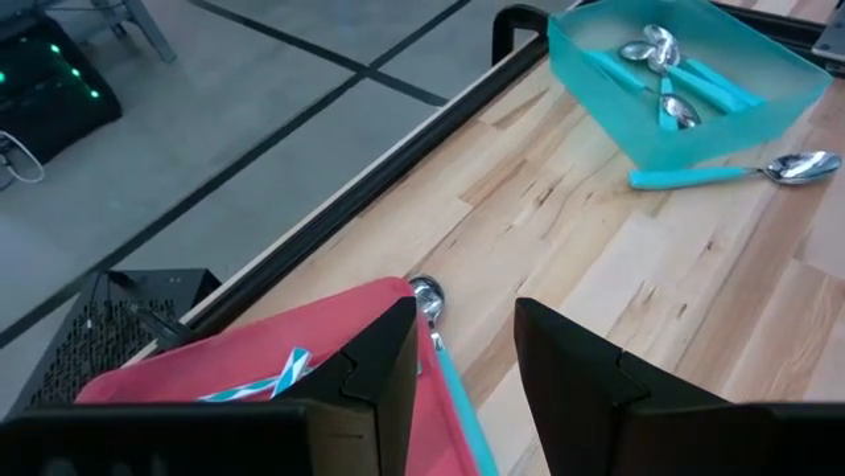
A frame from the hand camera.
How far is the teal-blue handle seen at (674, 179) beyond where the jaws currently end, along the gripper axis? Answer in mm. 328 millimeters
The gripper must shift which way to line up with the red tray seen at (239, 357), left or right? Left
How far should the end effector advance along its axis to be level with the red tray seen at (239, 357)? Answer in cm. 19.3 centimeters
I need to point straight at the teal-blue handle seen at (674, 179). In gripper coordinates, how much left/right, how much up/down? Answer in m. Right by 0.237 meters / down by 0.031 meters
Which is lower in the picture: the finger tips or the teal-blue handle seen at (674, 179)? The finger tips
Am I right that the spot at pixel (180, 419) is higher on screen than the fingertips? No
